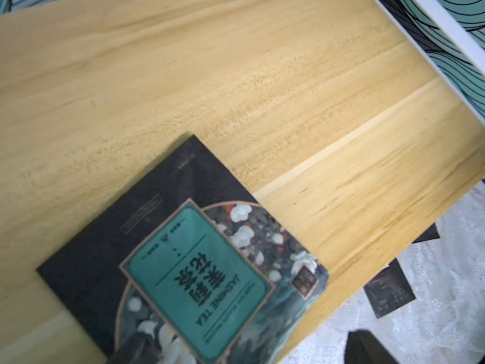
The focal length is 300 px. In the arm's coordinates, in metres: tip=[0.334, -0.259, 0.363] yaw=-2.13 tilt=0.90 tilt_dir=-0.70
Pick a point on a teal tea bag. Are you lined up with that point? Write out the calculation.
Teal tea bag: at (200, 275)
Spot straight below the gripper: (242, 341)
Offset right in the image ≈ -0.017 m
Offset up in the image ≈ 0.022 m
Image right, in the arm's axes = (cos(yaw), sin(yaw)) = (cos(-2.13), sin(-2.13)) = (-0.531, -0.848)
Image up, in the arm's axes = (-sin(yaw), cos(yaw)) = (0.848, -0.531)
Move = offset right × image right + offset up × image up = -0.017 × (-0.531, -0.848) + 0.022 × (0.848, -0.531) = (0.028, 0.003) m
Goal = tip + move = (0.334, -0.259) + (0.028, 0.003) = (0.362, -0.256) m
Distance to move = √(0.028² + 0.003²) = 0.028 m
Lined up (within 0.02 m)? 0.028 ≥ 0.02, so no
